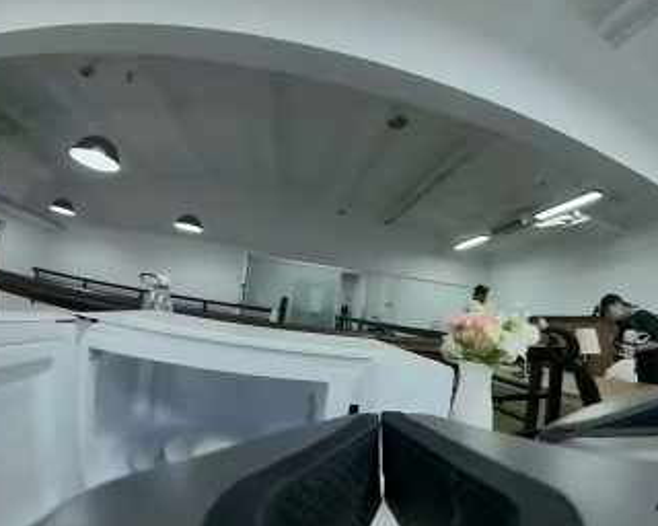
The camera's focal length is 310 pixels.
dist the surface at (352, 190) to the surface at (107, 428): 4738 millimeters
the surface at (107, 428) camera depth: 379 millimeters
the surface at (319, 350) z-depth: 351 millimeters
the surface at (465, 278) depth (from camera): 5270 millimeters
farther from lens, the surface at (120, 397) or the surface at (352, 190): The surface at (352, 190)
